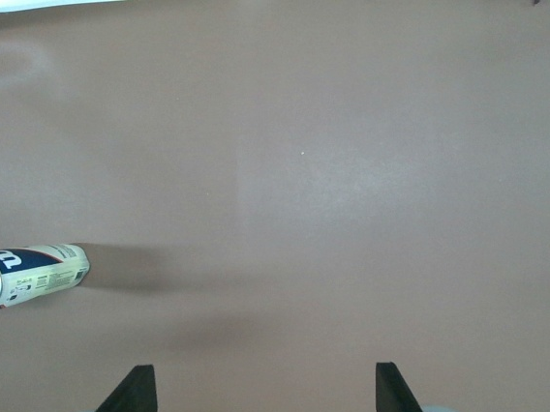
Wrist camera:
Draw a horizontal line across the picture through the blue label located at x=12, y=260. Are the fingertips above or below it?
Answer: Below.
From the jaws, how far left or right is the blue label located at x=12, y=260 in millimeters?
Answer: Left: 329 millimetres.
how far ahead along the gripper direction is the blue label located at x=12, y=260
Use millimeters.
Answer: 297 millimetres.
